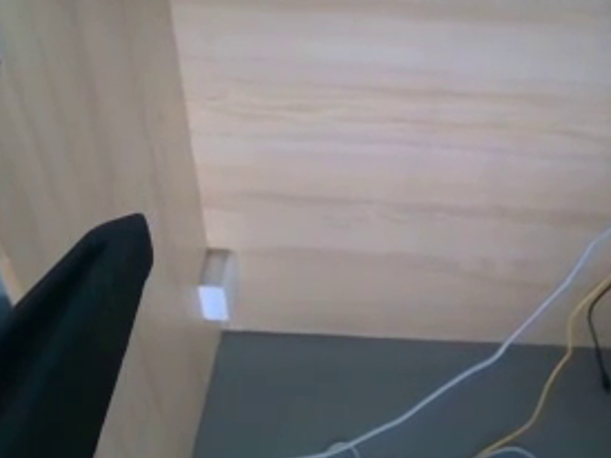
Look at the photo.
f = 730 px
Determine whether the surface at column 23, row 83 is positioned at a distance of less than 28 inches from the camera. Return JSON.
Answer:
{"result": true}
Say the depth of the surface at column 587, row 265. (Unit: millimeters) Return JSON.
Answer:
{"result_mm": 1030}
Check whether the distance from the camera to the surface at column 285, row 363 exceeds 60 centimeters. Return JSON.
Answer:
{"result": true}
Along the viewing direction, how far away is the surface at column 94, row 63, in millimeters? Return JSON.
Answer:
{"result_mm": 607}
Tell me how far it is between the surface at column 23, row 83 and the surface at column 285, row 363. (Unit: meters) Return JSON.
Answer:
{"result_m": 0.728}
